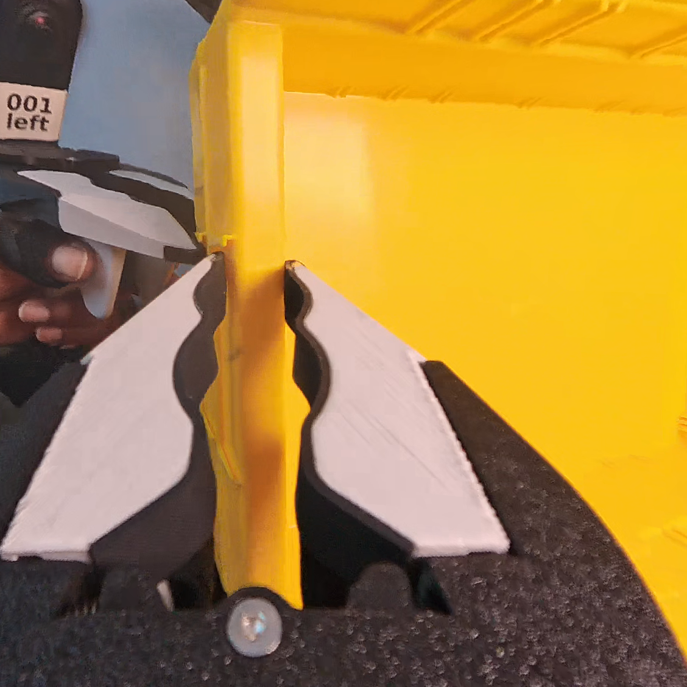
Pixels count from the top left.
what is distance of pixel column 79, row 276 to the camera Its depth is about 7.7 in.
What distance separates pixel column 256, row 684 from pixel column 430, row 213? Estimated: 7.3 in.
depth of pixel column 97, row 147 Depth: 18.9 in.
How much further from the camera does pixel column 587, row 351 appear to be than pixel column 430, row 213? Approximately 2.1 in.
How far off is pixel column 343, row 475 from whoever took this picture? It's roughly 3.0 in from the lens.
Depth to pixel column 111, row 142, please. Looks like 18.7 in.
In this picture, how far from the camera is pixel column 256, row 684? Roughly 1.9 in.
